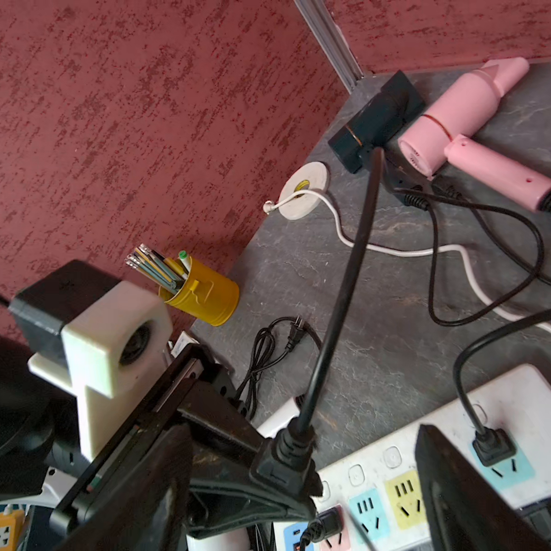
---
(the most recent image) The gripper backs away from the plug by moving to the left.
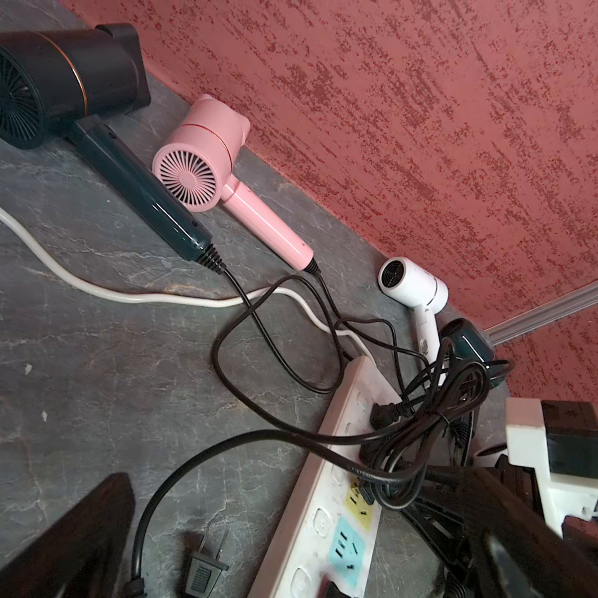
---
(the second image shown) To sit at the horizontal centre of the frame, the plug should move right.
